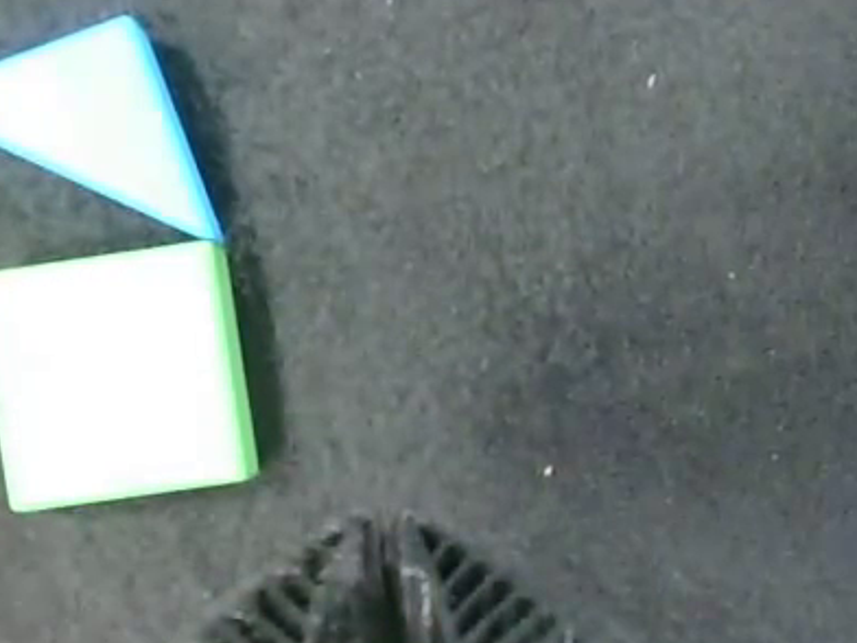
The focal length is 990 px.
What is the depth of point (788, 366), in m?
0.147
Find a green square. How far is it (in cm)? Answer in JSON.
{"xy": [112, 372], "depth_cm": 14.3}
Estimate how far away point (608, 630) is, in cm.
15.0
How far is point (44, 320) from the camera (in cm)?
14.3
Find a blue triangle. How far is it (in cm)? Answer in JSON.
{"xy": [75, 103], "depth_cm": 14.1}
